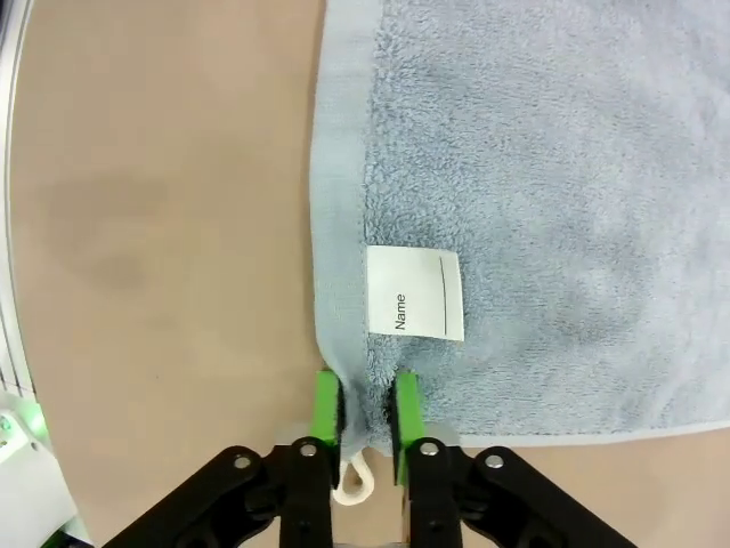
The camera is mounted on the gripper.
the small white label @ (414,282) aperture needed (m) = 0.032
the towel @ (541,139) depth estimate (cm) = 12.7
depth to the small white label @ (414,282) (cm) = 13.9
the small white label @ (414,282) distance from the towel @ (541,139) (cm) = 6.6
